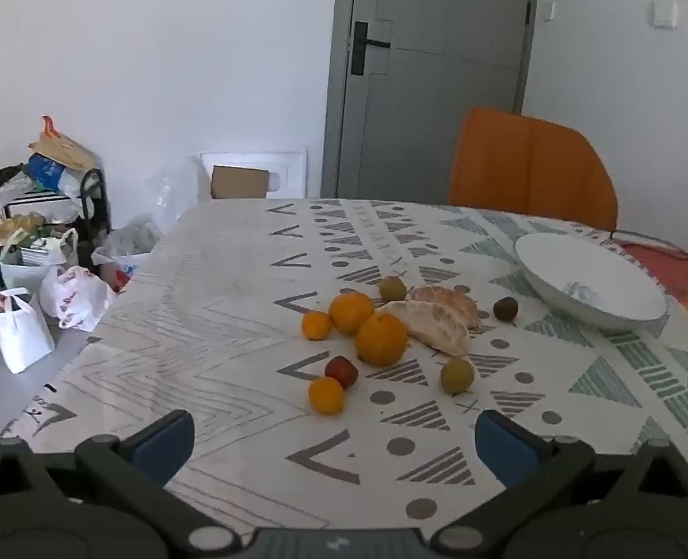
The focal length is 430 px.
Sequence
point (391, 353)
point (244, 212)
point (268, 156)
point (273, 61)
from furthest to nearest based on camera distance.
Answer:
point (268, 156)
point (273, 61)
point (244, 212)
point (391, 353)

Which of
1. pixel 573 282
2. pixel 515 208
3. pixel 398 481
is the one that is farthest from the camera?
pixel 515 208

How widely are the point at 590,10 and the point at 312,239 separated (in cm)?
150.9

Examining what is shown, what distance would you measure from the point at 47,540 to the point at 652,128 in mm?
1451

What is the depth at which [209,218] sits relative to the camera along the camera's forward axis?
0.570 m

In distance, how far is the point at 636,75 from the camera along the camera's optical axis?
101.4cm

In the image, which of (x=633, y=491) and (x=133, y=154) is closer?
(x=633, y=491)

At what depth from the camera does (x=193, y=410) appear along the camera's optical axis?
26.6 centimetres

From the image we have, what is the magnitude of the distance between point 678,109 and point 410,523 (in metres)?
1.292

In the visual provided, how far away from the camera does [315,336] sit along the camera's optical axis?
13.58 inches

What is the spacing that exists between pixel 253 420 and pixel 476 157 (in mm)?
773

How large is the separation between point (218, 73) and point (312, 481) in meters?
1.725

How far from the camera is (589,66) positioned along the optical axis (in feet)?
4.065

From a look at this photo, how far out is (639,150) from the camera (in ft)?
3.461

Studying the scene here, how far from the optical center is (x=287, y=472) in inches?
9.10

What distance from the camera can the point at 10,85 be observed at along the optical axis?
4.509 ft

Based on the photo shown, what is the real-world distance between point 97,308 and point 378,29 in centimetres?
155.0

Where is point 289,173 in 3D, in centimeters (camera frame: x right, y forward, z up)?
(-22.9, 177.9, 45.5)

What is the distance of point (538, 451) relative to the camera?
0.091 m

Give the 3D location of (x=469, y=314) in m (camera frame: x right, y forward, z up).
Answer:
(0.118, 0.386, -0.032)

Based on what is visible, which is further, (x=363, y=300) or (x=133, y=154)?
(x=133, y=154)

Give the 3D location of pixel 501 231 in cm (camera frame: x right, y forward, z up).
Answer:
(23.6, 60.7, 7.5)

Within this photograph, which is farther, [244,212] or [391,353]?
[244,212]
